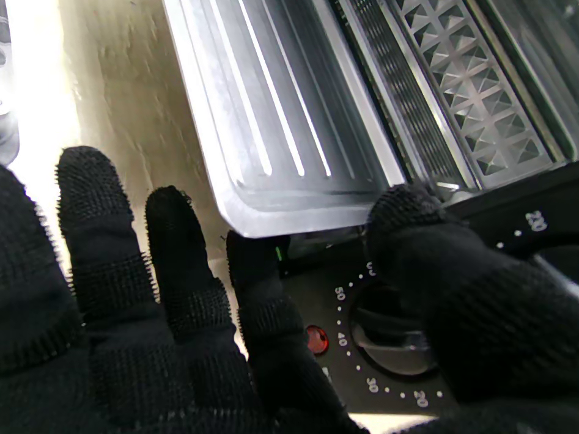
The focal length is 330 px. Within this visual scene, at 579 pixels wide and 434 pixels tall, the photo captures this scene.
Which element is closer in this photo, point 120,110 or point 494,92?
point 120,110

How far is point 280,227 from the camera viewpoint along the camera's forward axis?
4.48 inches

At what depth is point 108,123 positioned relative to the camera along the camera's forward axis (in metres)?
0.16

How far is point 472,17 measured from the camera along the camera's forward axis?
27.1 centimetres

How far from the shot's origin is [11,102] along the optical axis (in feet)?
0.33

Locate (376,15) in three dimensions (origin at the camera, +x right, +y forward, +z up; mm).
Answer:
(80, 320, 188)

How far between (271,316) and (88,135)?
12.5 centimetres

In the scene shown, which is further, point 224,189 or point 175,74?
point 175,74

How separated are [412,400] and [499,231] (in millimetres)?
72

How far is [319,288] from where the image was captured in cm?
16.1

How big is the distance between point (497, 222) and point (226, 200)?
0.09 meters

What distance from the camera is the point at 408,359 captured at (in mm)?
136

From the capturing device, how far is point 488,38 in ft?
0.87

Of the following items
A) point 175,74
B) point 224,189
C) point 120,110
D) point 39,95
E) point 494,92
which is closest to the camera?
point 224,189

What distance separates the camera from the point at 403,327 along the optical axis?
13.5 cm

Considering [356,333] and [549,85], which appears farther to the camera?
[549,85]

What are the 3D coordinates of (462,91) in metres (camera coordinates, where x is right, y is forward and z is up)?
(0.136, 0.282, 0.100)

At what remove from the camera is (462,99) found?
0.28 m

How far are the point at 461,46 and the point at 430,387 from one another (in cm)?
26.1

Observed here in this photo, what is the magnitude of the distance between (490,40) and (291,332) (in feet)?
0.90

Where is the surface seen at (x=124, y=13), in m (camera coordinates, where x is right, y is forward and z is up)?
(-0.104, 0.199, 0.129)

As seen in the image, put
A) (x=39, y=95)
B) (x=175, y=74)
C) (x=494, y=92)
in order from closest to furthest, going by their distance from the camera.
(x=39, y=95) → (x=175, y=74) → (x=494, y=92)

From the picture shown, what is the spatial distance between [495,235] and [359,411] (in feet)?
0.30
